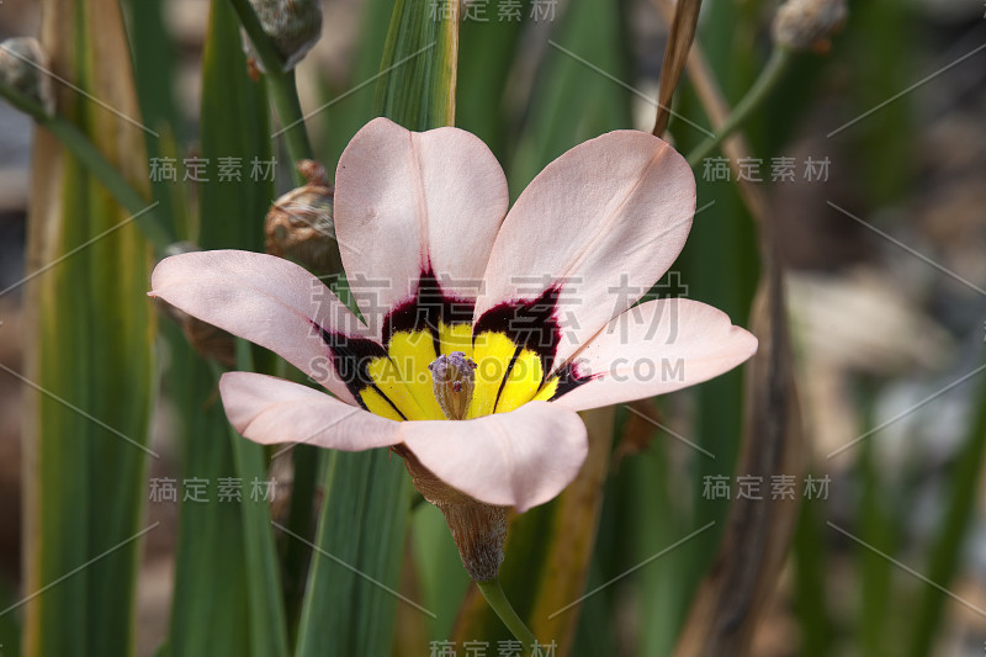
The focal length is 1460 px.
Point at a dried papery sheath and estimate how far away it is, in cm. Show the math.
Pixel: (464, 520)
Edge pixels: (402, 446), (499, 568)
Span in pixels = √((499 - 402)² + (568 - 446)²) = 156 px
Actual span ≈ 1.5 cm
Distance from the camera = focal length · actual span / span in pixels = 1460 · 1.5 / 156 = 14.0 cm
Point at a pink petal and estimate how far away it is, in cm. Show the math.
Pixel: (592, 232)
Edge pixels: (476, 316), (676, 153)
Span in pixels = √((676 - 476)² + (316 - 153)²) = 258 px
Actual span ≈ 2.5 cm
Distance from the camera = focal length · actual span / span in pixels = 1460 · 2.5 / 258 = 14.1 cm
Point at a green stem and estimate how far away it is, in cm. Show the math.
Pixel: (746, 104)
Edge pixels: (692, 167), (790, 51)
Span in pixels = √((790 - 692)² + (167 - 51)²) = 152 px
Actual span ≈ 1.9 cm
Distance from the camera = focal length · actual span / span in pixels = 1460 · 1.9 / 152 = 18.2 cm
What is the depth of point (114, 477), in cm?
20.3
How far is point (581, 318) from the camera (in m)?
0.148
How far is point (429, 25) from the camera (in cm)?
16.6
